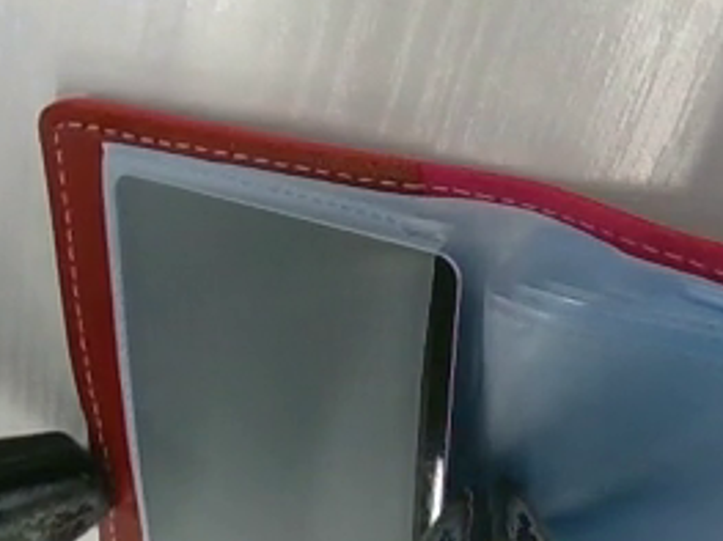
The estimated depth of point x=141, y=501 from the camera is 0.180 meters.
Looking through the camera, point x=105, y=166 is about 0.160 meters away.
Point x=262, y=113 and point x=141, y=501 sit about 0.070 meters from each other.
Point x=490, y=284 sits 0.130 meters from the camera.
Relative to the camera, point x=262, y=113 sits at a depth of 0.148 meters.
